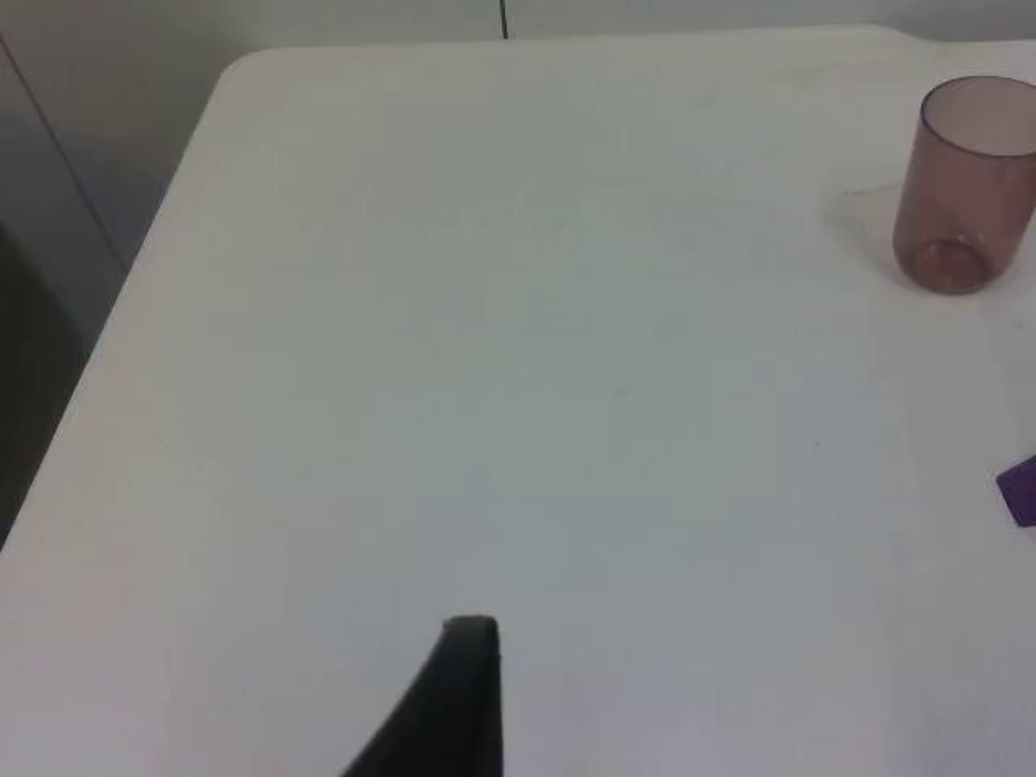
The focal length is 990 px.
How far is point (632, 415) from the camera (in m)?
0.510
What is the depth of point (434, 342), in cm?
55.4
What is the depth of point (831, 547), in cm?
45.0
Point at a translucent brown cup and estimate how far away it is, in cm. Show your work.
Pixel: (970, 188)
Endpoints: (947, 293), (996, 77)
Apparent span = sqrt((996 - 947)^2 + (293 - 77)^2) = 221 px
Real span: about 11.3 cm
Distance = focal length * real span / apparent span = 990 * 11.3 / 221 = 50.6 cm
